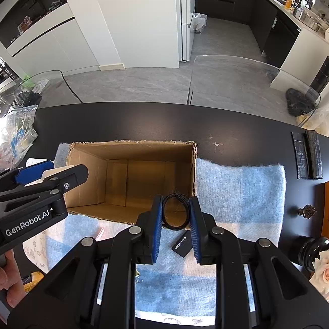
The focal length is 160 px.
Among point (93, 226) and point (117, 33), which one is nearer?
point (93, 226)

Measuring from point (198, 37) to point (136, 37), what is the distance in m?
0.95

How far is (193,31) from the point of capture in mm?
1263

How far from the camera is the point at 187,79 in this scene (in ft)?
4.23

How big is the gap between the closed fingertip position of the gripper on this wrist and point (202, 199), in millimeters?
185

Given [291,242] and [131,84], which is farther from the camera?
[131,84]

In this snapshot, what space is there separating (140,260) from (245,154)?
35.1 cm

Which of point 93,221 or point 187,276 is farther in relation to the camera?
point 93,221

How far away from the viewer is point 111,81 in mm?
1397

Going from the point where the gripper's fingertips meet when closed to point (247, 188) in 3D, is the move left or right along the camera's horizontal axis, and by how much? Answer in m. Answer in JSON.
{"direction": "right", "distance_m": 0.163}

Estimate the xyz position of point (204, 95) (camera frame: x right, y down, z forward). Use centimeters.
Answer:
(11.8, -20.2, 41.8)

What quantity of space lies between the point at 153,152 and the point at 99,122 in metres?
0.26

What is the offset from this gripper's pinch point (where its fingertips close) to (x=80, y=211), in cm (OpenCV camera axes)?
(-13.6, 3.7, 7.4)

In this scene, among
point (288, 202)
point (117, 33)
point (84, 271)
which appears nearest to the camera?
point (84, 271)

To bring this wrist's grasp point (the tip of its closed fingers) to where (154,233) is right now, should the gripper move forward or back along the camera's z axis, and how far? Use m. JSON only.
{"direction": "back", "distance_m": 0.052}

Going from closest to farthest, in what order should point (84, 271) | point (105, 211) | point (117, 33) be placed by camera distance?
point (84, 271)
point (105, 211)
point (117, 33)

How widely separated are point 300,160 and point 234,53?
169.4cm

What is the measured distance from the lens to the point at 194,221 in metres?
0.09

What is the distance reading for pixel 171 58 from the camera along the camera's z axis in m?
1.23

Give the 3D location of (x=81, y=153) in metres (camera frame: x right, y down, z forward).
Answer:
(-0.146, -0.019, 0.246)

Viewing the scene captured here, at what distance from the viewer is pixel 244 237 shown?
0.27 meters

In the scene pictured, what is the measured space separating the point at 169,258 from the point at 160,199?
240 mm

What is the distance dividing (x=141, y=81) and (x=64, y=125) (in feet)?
3.73

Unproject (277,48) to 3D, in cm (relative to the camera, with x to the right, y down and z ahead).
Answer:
(108.3, -113.3, 88.8)

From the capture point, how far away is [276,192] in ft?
0.90

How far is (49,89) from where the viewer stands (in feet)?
5.12

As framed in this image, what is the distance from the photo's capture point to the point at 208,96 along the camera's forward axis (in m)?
0.42
